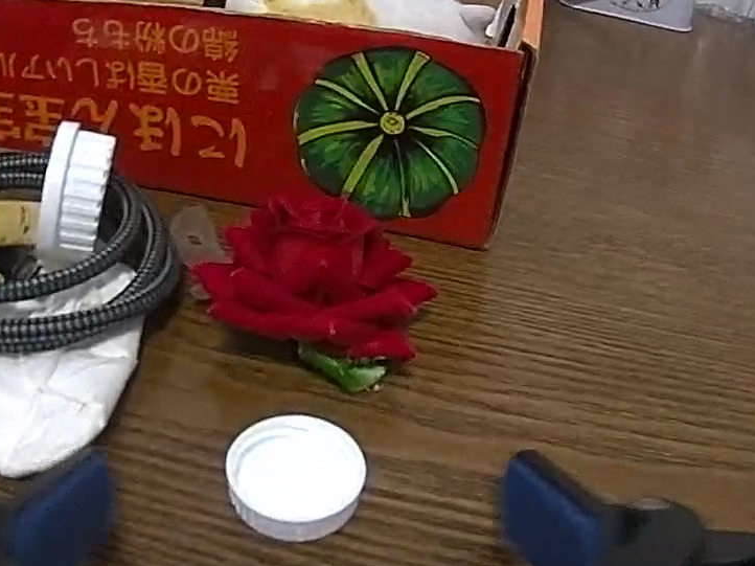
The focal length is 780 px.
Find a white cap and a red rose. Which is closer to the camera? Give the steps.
White cap: at (297, 476), depth: about 16.3 cm
Red rose: at (314, 272), depth: about 18.9 cm
Compare the depths: 16.3 < 18.9
Answer: white cap
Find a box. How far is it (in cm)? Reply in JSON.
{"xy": [141, 88], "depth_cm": 24.9}
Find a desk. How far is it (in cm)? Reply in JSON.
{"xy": [673, 277], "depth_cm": 25.0}
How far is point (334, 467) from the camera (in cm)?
16.5
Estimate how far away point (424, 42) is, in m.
0.21
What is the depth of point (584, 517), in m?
0.10
